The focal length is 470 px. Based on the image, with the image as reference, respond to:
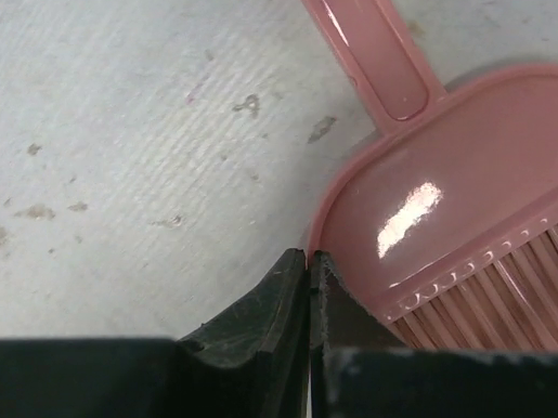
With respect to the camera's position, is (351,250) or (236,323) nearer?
(236,323)

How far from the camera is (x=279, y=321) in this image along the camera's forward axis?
0.090 metres

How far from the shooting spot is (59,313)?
0.557 ft

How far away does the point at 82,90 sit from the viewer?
15.3 centimetres

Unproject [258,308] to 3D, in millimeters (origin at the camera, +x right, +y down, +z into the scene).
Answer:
(-4, 20, 95)

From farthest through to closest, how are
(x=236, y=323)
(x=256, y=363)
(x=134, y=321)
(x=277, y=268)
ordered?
(x=134, y=321) > (x=277, y=268) > (x=236, y=323) > (x=256, y=363)

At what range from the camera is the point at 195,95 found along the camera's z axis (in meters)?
0.150

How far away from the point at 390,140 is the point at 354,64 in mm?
26

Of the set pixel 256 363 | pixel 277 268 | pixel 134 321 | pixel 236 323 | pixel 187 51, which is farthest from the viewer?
pixel 134 321

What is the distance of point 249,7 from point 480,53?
0.073 metres

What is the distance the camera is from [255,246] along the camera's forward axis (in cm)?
15.9

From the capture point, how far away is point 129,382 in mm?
33

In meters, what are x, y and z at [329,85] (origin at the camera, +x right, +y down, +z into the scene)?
(0.016, -0.039, 0.146)

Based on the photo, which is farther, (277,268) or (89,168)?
(89,168)

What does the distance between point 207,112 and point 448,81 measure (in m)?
0.076

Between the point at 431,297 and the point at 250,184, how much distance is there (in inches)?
2.79

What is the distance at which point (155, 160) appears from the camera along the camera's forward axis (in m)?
0.156

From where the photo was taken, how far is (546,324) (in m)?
0.153

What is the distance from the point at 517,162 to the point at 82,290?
0.152 m

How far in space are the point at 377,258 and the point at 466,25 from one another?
0.079 meters

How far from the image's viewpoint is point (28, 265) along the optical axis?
0.167 meters

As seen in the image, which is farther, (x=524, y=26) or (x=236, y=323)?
(x=524, y=26)

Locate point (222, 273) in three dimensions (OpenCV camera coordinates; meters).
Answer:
(-0.019, 0.022, 0.162)
